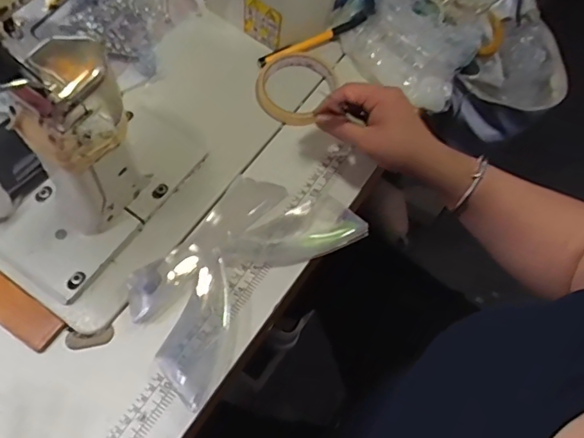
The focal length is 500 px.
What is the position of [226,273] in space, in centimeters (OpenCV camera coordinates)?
(-6.1, 5.1, 46.9)

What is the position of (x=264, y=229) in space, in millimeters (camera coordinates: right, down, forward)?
(-26, 10, 483)

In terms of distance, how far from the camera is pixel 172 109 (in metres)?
0.538

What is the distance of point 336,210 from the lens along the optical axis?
0.479 metres

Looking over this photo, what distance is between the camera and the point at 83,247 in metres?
0.465

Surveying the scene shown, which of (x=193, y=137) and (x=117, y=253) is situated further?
(x=193, y=137)

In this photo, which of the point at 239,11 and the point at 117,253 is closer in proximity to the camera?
the point at 117,253

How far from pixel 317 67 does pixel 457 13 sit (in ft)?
0.608

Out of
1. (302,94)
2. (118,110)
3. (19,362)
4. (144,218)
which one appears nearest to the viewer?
(118,110)

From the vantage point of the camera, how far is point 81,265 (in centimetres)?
45.9

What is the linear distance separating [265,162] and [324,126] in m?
0.077

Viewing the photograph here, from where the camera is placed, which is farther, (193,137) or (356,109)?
(193,137)

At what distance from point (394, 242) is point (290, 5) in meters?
0.372

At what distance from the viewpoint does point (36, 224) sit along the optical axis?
0.471 metres

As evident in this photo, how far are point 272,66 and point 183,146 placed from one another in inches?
5.68

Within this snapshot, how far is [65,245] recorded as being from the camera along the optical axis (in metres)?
0.465

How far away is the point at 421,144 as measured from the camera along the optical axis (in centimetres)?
46.4

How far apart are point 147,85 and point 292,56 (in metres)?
0.166

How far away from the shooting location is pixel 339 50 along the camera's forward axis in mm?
591

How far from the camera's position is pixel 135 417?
1.346ft

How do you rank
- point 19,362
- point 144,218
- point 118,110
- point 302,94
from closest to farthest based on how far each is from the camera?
point 118,110 < point 19,362 < point 144,218 < point 302,94

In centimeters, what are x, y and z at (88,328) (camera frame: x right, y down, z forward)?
(-18.2, 9.8, 44.7)

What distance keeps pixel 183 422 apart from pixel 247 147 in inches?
10.86
